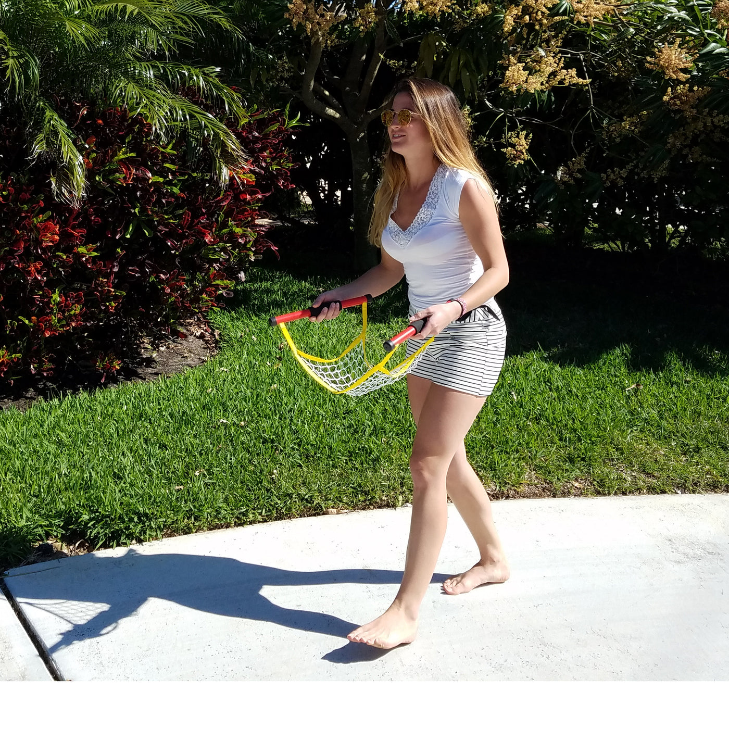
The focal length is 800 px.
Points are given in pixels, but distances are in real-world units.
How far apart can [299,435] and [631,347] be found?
2.86 metres

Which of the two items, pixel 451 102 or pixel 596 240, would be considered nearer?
pixel 451 102

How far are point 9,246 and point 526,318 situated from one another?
399 cm

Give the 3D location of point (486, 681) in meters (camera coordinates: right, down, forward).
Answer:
(0.39, 1.02, 2.60)

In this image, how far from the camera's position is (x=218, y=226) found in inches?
215

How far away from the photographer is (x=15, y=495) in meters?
3.57

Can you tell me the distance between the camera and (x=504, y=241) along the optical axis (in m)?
9.53

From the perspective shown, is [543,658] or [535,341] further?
[535,341]

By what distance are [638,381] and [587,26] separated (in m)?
3.06

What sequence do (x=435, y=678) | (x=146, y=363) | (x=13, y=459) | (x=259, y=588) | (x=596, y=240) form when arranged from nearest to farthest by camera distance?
(x=435, y=678)
(x=259, y=588)
(x=13, y=459)
(x=146, y=363)
(x=596, y=240)

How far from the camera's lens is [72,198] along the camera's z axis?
447 centimetres

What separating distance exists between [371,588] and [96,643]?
1025 mm

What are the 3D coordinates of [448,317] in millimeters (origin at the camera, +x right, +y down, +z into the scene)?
(262, -147, 2504)

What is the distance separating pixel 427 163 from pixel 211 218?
290cm

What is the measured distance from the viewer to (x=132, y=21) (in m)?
5.10

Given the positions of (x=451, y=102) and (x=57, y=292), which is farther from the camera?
(x=57, y=292)

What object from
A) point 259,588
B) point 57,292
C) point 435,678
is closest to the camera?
point 435,678

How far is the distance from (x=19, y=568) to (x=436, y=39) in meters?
4.92

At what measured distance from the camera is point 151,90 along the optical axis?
482 cm

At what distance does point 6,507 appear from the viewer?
3486mm

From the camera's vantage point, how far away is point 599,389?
5.15m

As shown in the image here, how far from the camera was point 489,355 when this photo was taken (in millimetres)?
2787

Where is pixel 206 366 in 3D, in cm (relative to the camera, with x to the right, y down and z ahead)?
(-106, 2, 542)
